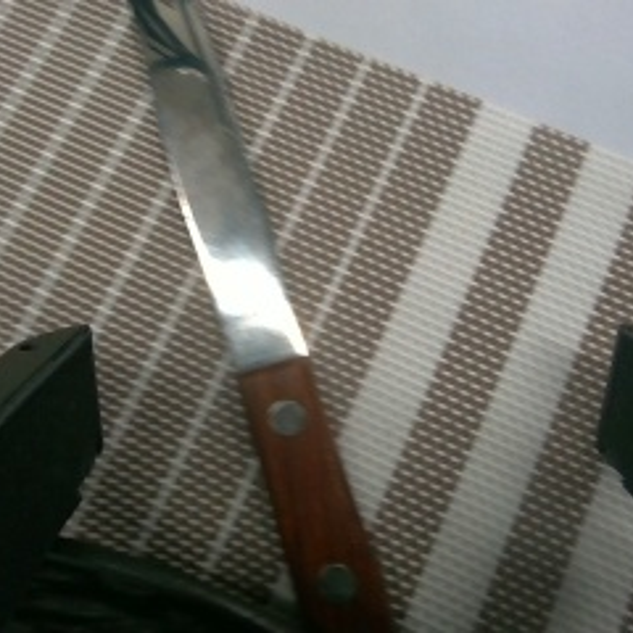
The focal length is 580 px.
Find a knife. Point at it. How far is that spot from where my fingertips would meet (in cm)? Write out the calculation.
Where the fingertips would meet: pixel (339, 349), depth: about 11.2 cm
Knife: pixel (328, 549), depth: about 9.8 cm
Forward = object depth - fingertip depth = 9.8 - 11.2 = -1.4 cm
Right of the fingertips: about -0.3 cm
Down from the fingertips: about 3.4 cm
Straight-line distance = sqrt(forward^2 + right^2 + down^2) = sqrt((-1.4)^2 + (-0.3)^2 + 3.4^2) = 3.7 cm
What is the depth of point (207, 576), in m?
0.100
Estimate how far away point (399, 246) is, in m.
0.110
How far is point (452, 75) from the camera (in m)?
0.117
